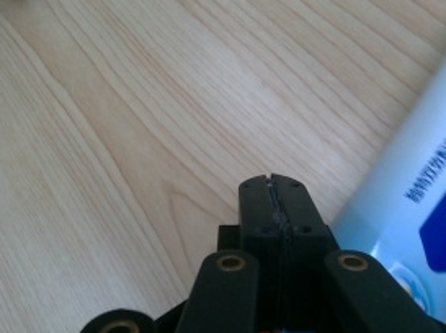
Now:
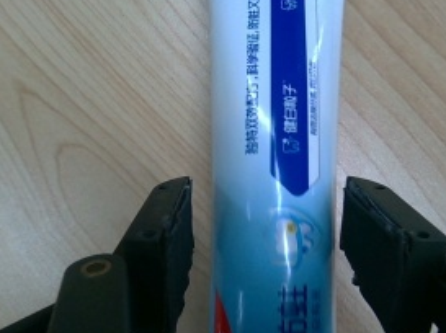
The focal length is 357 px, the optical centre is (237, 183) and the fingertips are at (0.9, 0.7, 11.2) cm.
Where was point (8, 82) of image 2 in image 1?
[157, 183]
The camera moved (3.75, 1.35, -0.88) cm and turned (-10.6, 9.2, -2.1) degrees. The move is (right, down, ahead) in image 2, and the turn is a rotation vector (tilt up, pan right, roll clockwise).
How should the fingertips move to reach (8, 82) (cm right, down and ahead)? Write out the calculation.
Match in image 1: (157, 183)
Lens distortion: small
Without the rotation = (157, 183) rotated by (10.6, -9.2, 2.1) degrees = (93, 110)
Disparity in x = 93 − 8 = 85 px
Pixels from centre = 93 − 237 = -144 px
Depth = (focal length × move right − pixels from centre × move ahead) / disparity = (357 × 3.75 − (-144) × (-0.88)) / 85 = (1338.75 − 126.72) / 85 = 1212.03 / 85 = 14.3 cm
Right of the camera = (x − centre x) × depth / focal length = (8 − 237) × 14.3 / 357 = -9.2 cm
Down from the camera = (y − centre y) × depth / focal length = (82 − 183) × 14.3 / 357 = -4.0 cm
Offset = (right, down, depth) − fingertips = (-9.2, -4.0, 14.3) − (0.9, 0.7, 11.2) = (-10.1, -4.7, 3.1) cm
If I closed now, would that point be between the fingertips? no
